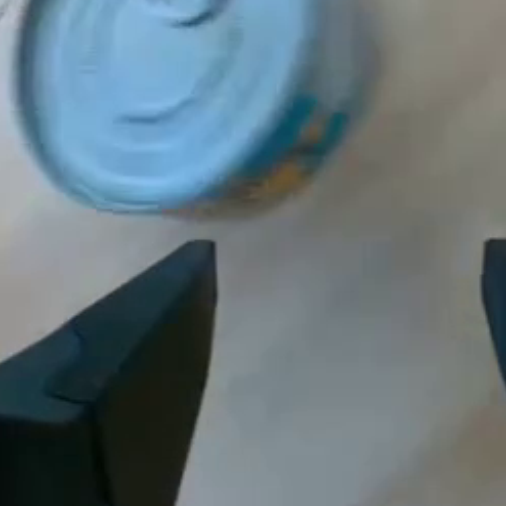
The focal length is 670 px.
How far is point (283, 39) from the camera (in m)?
0.133
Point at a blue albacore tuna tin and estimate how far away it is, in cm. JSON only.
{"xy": [191, 66], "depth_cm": 14.2}
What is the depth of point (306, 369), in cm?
15.3
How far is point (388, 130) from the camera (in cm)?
15.4
